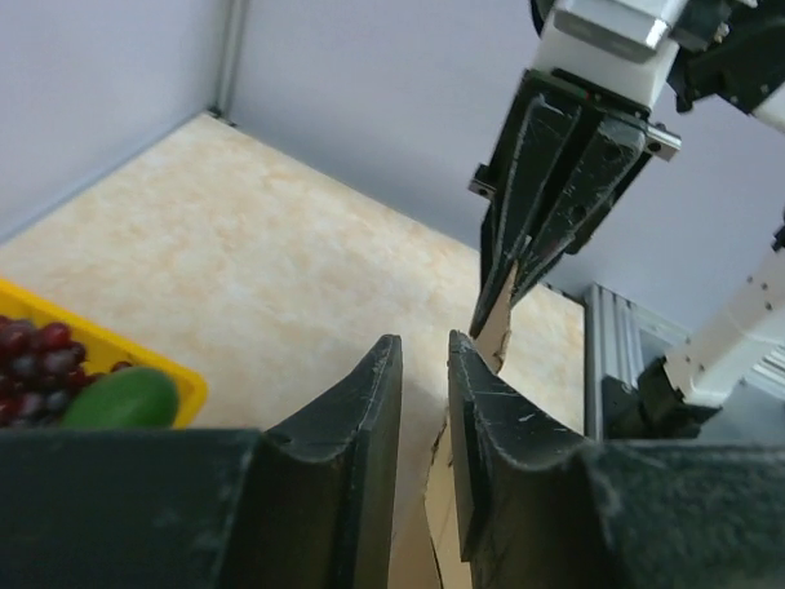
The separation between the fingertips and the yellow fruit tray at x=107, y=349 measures 0.401m.
